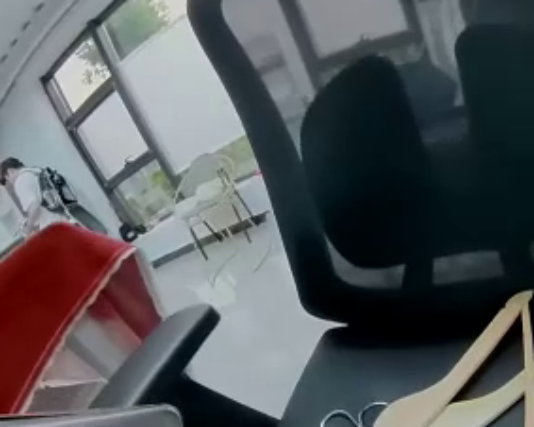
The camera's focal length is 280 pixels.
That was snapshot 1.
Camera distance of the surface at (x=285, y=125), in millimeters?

359 millimetres

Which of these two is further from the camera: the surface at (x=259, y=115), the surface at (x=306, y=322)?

the surface at (x=306, y=322)

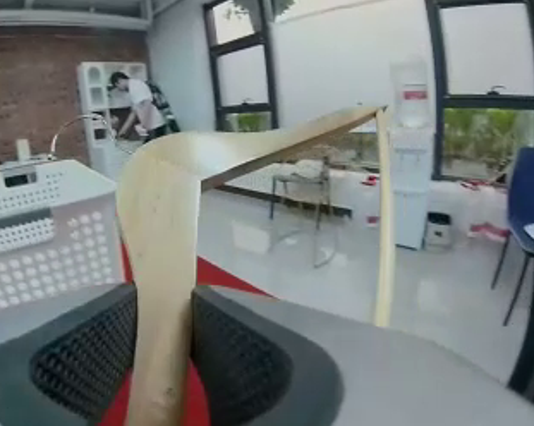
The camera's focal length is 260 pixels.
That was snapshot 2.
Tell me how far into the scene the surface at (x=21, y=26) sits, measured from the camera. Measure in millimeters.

1717 millimetres

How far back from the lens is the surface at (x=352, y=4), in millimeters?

2159 millimetres

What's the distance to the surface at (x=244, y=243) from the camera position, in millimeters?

2357 millimetres

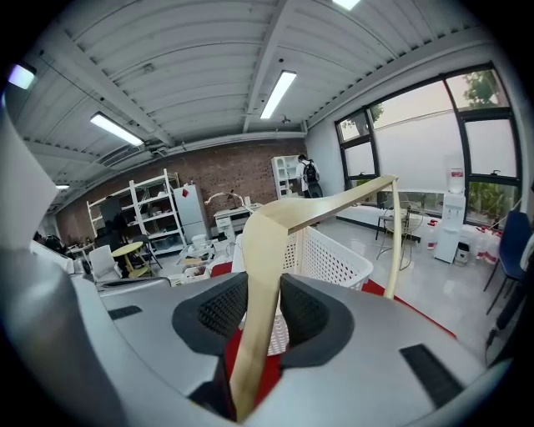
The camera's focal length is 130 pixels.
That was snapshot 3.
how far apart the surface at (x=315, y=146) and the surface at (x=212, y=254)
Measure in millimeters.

3967 millimetres

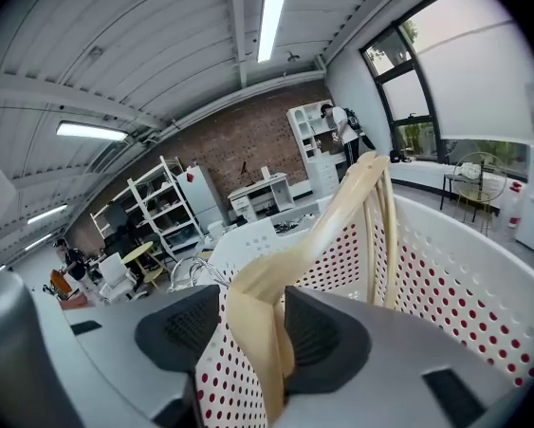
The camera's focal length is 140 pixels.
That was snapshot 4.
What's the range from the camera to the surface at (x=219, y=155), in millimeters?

3090 millimetres

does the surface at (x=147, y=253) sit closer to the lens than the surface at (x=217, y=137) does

yes

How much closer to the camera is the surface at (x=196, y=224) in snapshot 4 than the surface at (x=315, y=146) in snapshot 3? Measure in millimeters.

603 millimetres

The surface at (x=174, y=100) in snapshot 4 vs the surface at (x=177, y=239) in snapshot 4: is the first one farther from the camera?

no

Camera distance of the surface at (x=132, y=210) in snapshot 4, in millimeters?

2758 millimetres

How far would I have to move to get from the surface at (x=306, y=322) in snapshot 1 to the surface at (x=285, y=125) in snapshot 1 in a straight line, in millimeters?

1100 millimetres

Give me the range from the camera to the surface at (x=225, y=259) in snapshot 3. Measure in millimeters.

1966 millimetres

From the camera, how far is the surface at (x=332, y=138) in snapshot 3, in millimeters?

2797 millimetres

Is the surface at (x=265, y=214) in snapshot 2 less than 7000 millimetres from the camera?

yes

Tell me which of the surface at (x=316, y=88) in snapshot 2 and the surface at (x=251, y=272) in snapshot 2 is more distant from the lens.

the surface at (x=316, y=88) in snapshot 2

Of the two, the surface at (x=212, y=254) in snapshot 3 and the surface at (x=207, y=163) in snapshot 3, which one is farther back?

the surface at (x=207, y=163) in snapshot 3

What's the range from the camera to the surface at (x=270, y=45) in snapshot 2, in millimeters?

2744 millimetres

